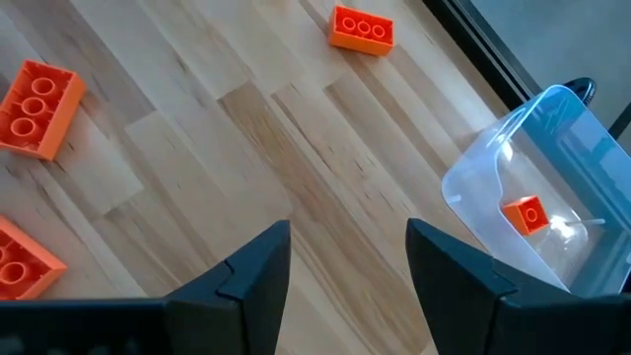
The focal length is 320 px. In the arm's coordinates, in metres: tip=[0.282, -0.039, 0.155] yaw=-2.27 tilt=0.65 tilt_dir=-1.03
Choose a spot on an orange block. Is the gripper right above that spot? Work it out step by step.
Orange block: pixel (40, 104)
Where the gripper would land: (285, 249)
Offset right in the picture ≈ -0.179 m
Offset up in the picture ≈ 0.096 m
Picture right, in the arm's axes = (cos(yaw), sin(yaw)) = (cos(-2.27), sin(-2.27)) = (-0.644, -0.765)
Picture up, in the arm's axes = (-sin(yaw), cos(yaw)) = (0.765, -0.644)
Move = offset right × picture right + offset up × picture up = -0.179 × (-0.644, -0.765) + 0.096 × (0.765, -0.644) = (0.189, 0.075) m
New position = tip + move = (0.282, -0.039) + (0.189, 0.075) = (0.471, 0.036) m
Length of the move = √(0.189² + 0.075²) = 0.203 m
Lined up (within 0.02 m)? 0.203 ≥ 0.02, so no
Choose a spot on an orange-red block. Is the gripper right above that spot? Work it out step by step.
Orange-red block: pixel (525, 212)
Where the gripper would land: (285, 249)
Offset right in the picture ≈ 0.237 m
Offset up in the picture ≈ 0.038 m
Picture right, in the arm's axes = (cos(yaw), sin(yaw)) = (cos(-2.27), sin(-2.27)) = (-0.644, -0.765)
Picture up, in the arm's axes = (-sin(yaw), cos(yaw)) = (0.765, -0.644)
Move = offset right × picture right + offset up × picture up = 0.237 × (-0.644, -0.765) + 0.038 × (0.765, -0.644) = (-0.124, -0.206) m
New position = tip + move = (0.282, -0.039) + (-0.124, -0.206) = (0.158, -0.245) m
Length of the move = √((-0.124)² + (-0.206)²) = 0.240 m
Lined up (within 0.02 m)? 0.240 ≥ 0.02, so no
